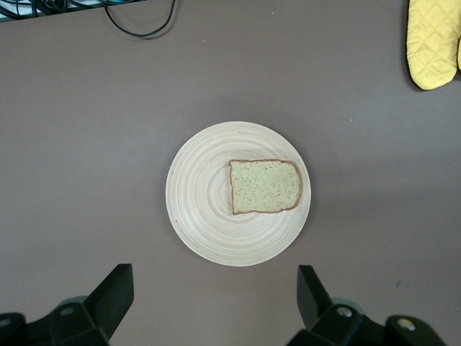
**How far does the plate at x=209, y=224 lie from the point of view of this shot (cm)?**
61.5 cm.

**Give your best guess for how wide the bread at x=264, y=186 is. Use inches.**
5.6 in.

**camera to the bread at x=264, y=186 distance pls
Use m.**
0.580 m.

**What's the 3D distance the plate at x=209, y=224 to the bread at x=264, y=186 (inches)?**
5.8 in.

